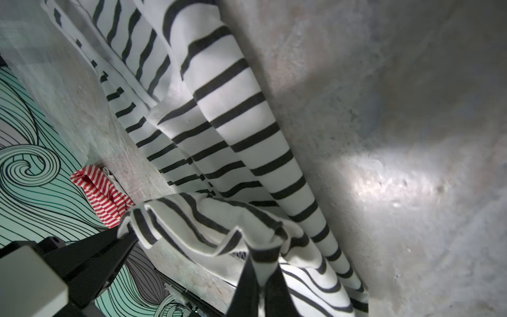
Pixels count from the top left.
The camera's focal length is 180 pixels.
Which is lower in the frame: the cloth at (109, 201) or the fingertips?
The fingertips
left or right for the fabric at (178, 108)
left
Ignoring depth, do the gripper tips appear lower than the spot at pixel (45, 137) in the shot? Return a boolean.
True
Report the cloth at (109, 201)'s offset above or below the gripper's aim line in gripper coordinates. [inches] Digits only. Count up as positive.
-6.3
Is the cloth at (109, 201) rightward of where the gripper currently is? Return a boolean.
False
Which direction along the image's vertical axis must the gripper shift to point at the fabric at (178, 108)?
up
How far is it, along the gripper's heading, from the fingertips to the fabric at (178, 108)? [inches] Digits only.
2.7
